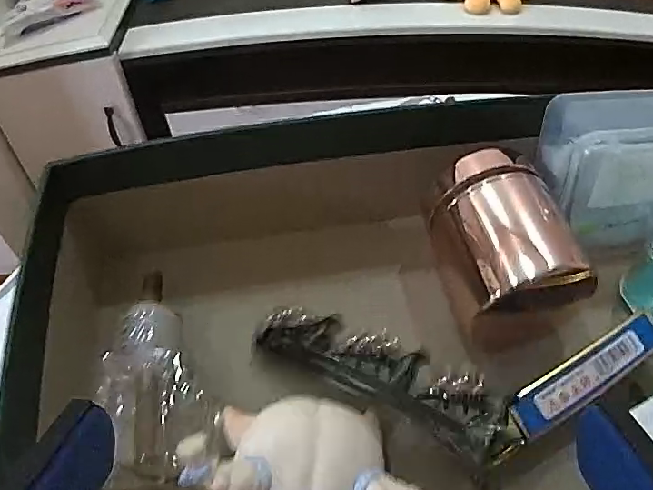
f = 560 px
When the black hair clip @ 381,382 is moved to the copper tin @ 504,227, is the motion up or down in the image?
A) up
B) down
-> A
Keeping the black hair clip @ 381,382 where it is, which way must the copper tin @ 504,227 be moved to reach it, right or left?
A) left
B) right
-> A
In terms of the image's left and right, which way does the doll @ 309,464 go to reach the copper tin @ 504,227?
A) right
B) left
-> A
Given the doll @ 309,464, is the black hair clip @ 381,382 down or up from it in the picture?
A) up
B) down
-> A
